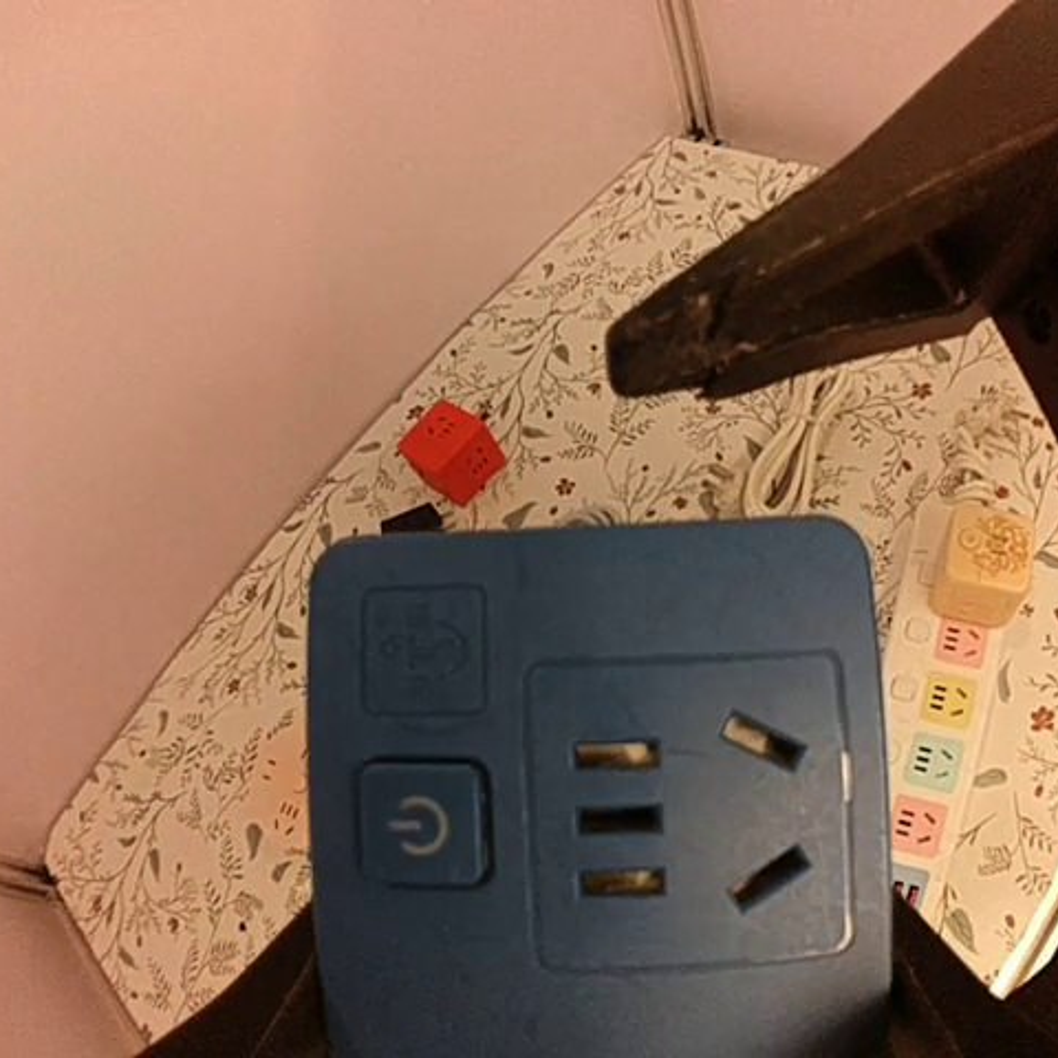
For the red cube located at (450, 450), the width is 8 cm.
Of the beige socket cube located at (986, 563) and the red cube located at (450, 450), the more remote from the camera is the red cube.
